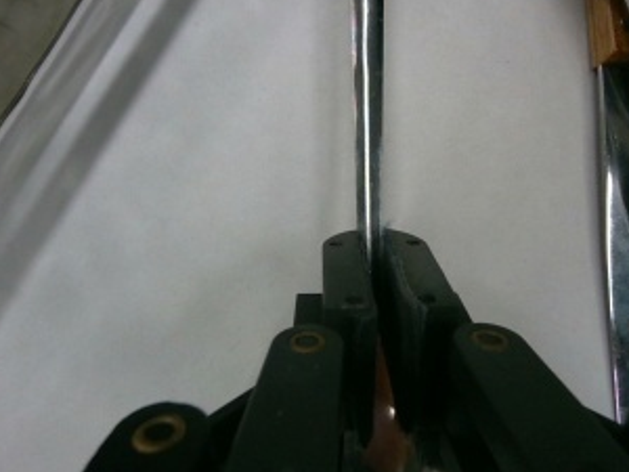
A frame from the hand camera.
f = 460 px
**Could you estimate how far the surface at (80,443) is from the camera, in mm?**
About 115mm from the camera.

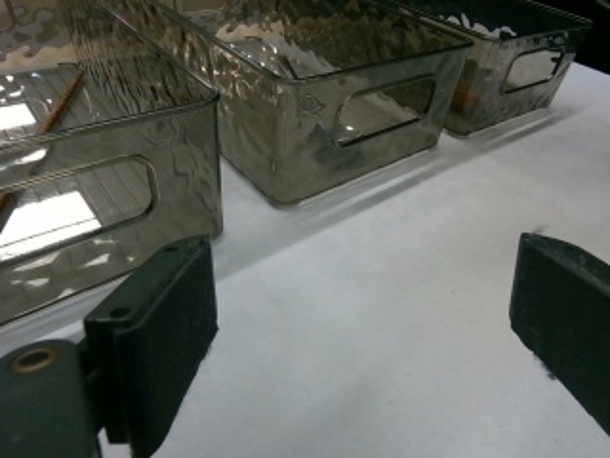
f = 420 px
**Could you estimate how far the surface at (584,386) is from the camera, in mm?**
About 76mm from the camera.

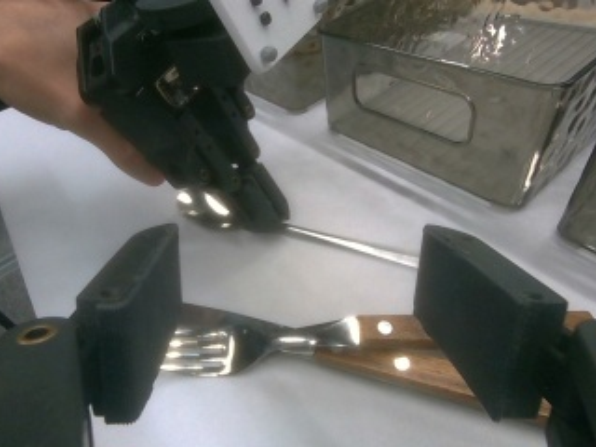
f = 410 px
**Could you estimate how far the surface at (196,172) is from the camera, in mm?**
About 192mm from the camera.

